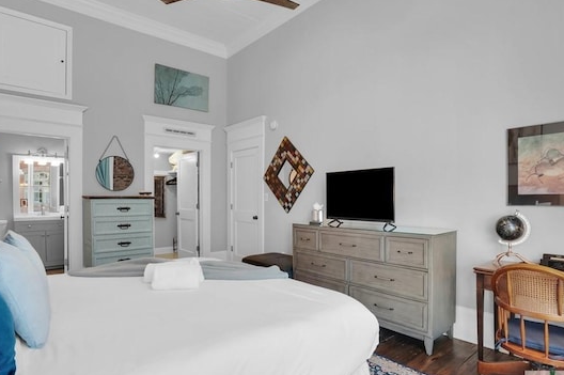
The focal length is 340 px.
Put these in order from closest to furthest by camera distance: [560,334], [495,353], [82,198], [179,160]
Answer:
[560,334] → [495,353] → [82,198] → [179,160]

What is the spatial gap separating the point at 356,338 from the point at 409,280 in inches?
51.9

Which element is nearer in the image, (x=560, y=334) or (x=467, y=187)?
(x=560, y=334)

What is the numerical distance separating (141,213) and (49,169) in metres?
2.69

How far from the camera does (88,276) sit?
2.33 m

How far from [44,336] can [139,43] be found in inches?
186

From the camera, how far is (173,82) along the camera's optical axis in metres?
5.35

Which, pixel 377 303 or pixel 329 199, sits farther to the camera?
pixel 329 199

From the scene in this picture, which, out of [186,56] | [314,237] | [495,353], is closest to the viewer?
[495,353]

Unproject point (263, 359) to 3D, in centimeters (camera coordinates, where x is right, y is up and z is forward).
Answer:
(-7, -63, 125)

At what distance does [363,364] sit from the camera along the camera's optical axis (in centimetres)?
168

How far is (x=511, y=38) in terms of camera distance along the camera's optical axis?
2.63 metres

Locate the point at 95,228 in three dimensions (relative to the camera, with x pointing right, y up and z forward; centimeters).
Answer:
(-229, -50, 430)

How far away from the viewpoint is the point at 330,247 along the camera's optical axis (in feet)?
11.0

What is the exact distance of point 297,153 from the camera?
14.7ft

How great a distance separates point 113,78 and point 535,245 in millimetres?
5165

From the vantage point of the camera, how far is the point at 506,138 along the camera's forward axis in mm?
2640

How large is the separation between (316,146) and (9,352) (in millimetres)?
3574

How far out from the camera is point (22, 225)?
17.8ft

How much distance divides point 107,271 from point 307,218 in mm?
2493

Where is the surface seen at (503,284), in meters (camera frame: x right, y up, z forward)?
(1.29, -0.57, 1.96)

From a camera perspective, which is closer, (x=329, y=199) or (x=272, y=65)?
(x=329, y=199)

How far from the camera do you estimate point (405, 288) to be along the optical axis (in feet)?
9.01
